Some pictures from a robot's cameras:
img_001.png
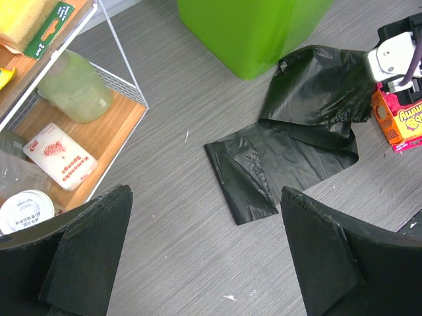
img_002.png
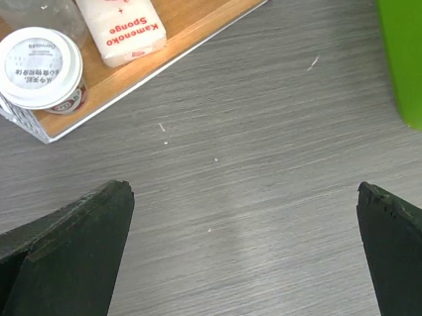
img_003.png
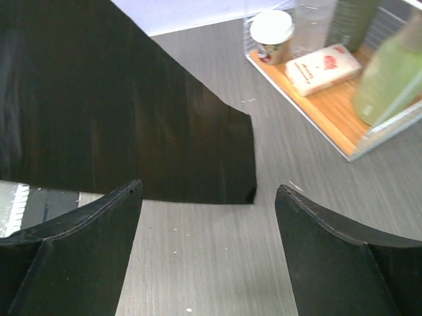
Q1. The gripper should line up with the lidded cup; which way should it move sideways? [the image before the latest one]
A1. left

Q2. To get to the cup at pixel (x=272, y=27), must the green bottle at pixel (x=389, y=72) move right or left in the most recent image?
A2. left

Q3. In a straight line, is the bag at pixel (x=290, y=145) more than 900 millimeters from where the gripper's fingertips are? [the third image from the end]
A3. No

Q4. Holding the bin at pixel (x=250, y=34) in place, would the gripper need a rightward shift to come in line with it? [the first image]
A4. Yes

